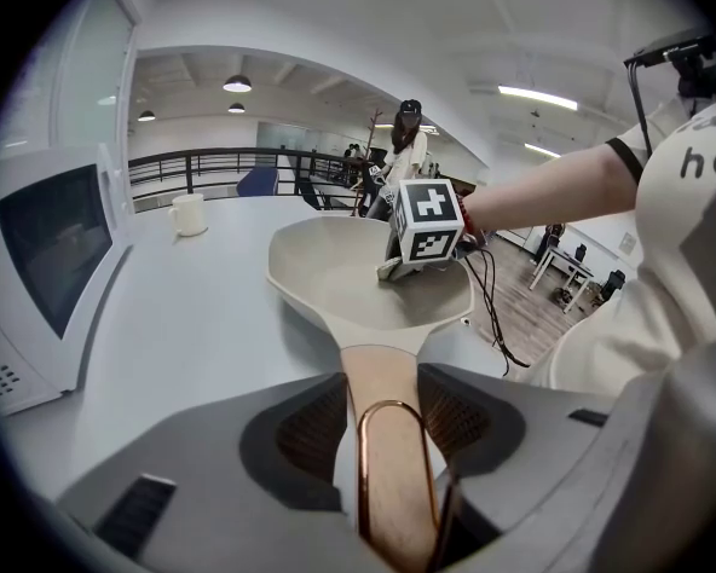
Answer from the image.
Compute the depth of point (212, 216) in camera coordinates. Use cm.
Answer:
The distance from the camera to point (212, 216) is 48.6 cm.
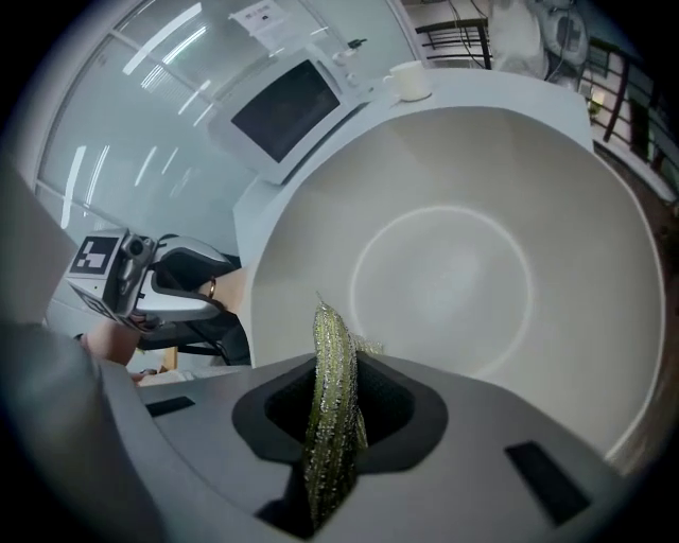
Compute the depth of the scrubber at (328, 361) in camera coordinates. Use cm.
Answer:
The distance from the camera to the scrubber at (328, 361) is 8.1 cm.
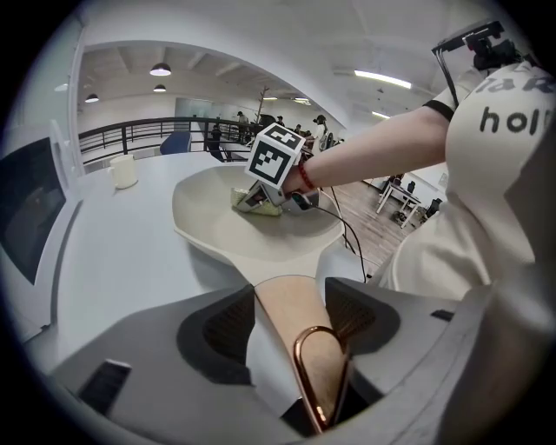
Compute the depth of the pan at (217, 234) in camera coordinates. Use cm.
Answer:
The distance from the camera to the pan at (217, 234) is 23.9 cm.
